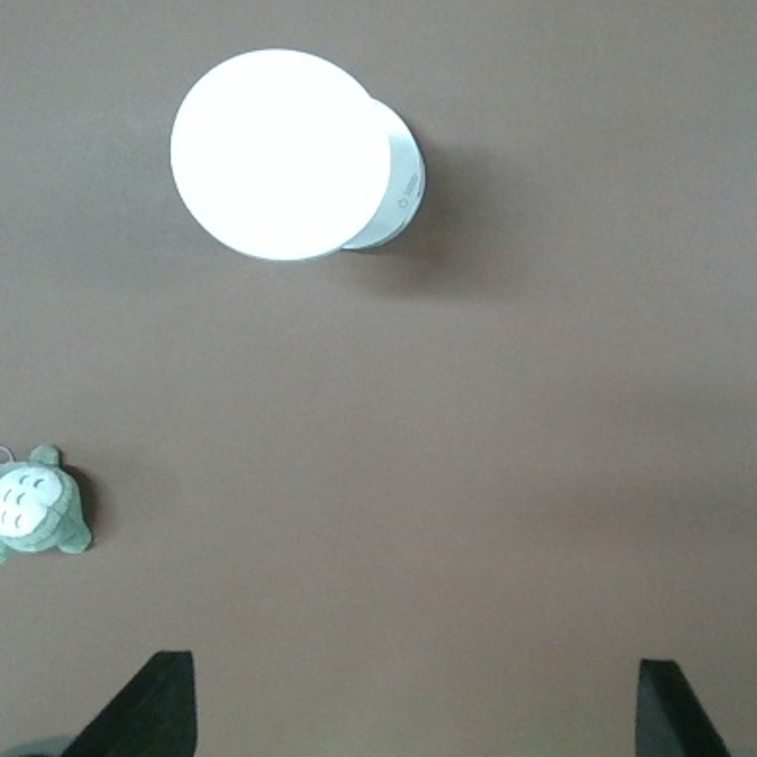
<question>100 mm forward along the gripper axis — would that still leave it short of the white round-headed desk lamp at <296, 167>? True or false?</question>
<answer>True.</answer>
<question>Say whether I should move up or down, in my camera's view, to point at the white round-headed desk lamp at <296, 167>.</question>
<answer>Up.</answer>
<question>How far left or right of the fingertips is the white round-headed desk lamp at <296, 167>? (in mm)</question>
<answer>80 mm to the left.</answer>
